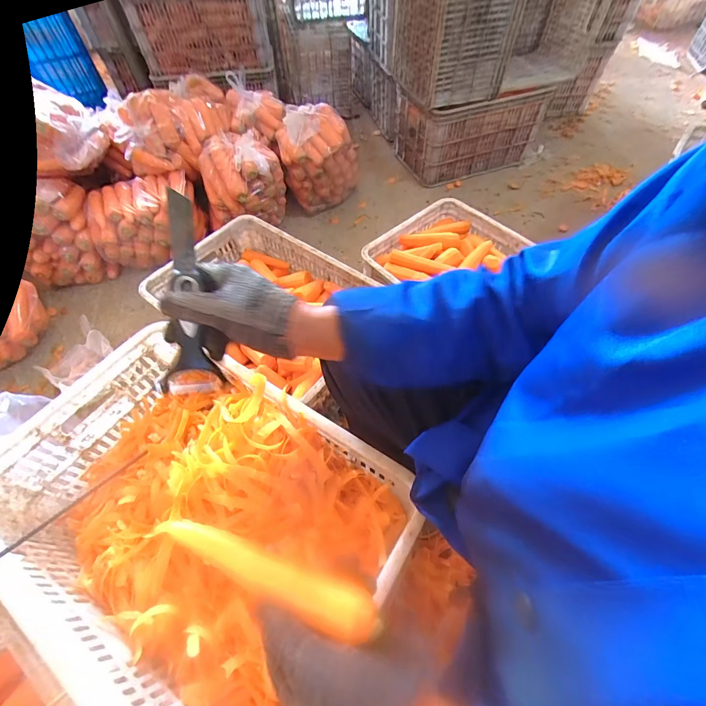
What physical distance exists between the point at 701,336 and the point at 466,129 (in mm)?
1455

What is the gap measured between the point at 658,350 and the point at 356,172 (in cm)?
136.4

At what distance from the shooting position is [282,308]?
0.325m

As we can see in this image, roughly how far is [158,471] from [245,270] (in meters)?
0.459

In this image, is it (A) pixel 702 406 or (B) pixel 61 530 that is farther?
(B) pixel 61 530

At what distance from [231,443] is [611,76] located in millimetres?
2795

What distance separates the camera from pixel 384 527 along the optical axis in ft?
1.788

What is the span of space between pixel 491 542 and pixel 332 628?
0.137 meters

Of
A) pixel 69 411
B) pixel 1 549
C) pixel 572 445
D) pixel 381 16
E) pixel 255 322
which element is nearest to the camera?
pixel 572 445

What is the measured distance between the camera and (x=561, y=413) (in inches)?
8.98

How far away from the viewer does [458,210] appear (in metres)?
0.951

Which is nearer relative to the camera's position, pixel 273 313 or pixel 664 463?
pixel 664 463

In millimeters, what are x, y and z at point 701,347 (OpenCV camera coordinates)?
(159, -2, 159)

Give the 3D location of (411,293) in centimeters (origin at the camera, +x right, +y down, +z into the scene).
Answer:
(5.9, -6.0, 35.4)

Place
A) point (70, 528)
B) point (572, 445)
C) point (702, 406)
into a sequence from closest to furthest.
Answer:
1. point (702, 406)
2. point (572, 445)
3. point (70, 528)

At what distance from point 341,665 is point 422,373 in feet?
0.795

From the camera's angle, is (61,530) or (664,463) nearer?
(664,463)

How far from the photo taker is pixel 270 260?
980mm

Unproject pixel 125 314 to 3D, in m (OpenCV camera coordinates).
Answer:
(-0.749, -0.127, 1.149)

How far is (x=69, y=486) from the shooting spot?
2.247 ft

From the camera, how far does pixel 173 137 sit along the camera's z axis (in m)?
1.189

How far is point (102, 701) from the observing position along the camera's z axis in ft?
1.302

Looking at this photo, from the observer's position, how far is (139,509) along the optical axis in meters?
0.596
